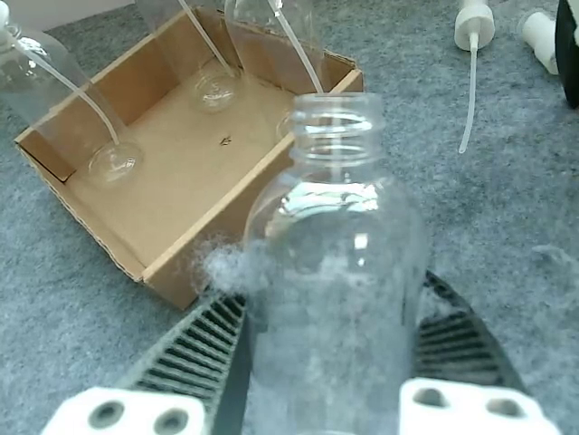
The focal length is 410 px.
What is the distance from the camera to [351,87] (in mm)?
213

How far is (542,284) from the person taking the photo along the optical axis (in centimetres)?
17.7

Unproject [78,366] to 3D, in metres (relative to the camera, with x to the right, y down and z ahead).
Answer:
(-0.106, 0.075, 0.207)

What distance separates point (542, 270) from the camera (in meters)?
0.180

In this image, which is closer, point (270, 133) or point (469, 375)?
point (469, 375)

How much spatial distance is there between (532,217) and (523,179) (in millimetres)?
22

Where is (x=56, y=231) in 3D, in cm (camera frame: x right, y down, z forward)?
(-14.8, 0.9, 26.0)

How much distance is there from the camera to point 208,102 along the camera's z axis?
0.287m

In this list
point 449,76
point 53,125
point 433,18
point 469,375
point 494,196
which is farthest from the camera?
point 433,18

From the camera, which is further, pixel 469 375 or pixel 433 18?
pixel 433 18

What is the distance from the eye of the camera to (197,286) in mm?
204

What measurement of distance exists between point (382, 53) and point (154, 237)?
0.192 metres

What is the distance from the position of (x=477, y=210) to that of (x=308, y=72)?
10.9 cm

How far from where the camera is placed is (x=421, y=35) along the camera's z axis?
10.98 inches

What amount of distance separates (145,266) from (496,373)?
0.617 ft

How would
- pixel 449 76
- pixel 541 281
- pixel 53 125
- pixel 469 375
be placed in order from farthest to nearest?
1. pixel 449 76
2. pixel 53 125
3. pixel 541 281
4. pixel 469 375

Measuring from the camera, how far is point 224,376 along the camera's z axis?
0.091 metres

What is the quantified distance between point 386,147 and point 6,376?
0.785 feet

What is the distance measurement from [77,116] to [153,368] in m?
0.199

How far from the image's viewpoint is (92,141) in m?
0.262

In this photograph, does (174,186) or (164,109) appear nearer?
(174,186)

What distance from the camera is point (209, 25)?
10.92 inches

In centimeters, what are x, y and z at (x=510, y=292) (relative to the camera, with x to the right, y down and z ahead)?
(9.6, 3.3, 17.9)
